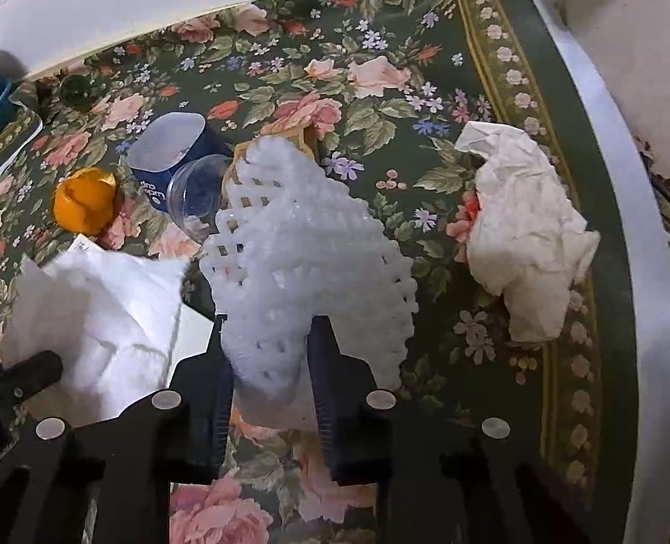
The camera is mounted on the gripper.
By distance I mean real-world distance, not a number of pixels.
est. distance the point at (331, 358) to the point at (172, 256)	0.163 metres.
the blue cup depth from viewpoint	0.203 metres.
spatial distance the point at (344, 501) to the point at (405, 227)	0.145 metres.
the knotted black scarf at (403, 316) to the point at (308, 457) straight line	Not found.
